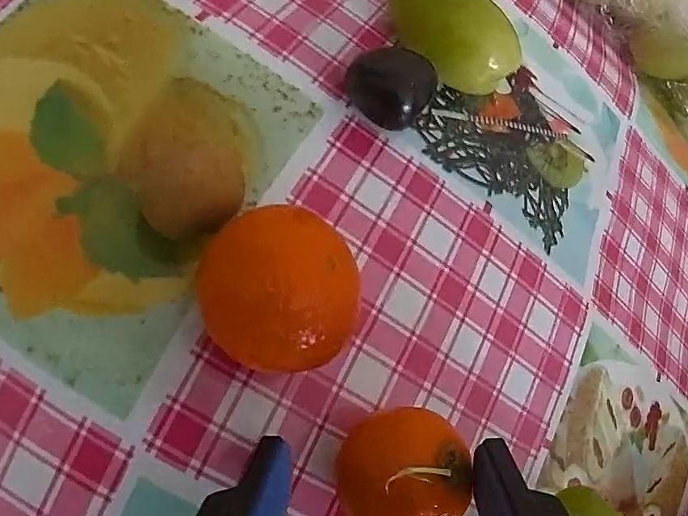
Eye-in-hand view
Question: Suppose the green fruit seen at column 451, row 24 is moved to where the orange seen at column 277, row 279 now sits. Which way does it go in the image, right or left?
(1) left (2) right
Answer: (1)

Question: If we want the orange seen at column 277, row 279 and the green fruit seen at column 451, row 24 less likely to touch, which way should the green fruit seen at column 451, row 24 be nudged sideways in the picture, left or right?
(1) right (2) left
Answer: (1)

